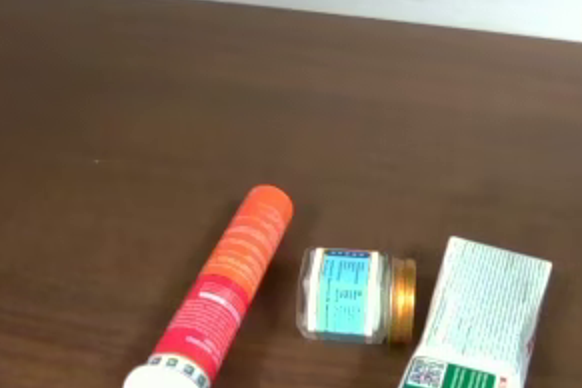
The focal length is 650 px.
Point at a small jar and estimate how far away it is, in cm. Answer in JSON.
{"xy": [353, 281], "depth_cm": 28.4}
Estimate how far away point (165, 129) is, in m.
0.440
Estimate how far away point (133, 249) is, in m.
0.349
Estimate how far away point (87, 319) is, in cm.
31.0
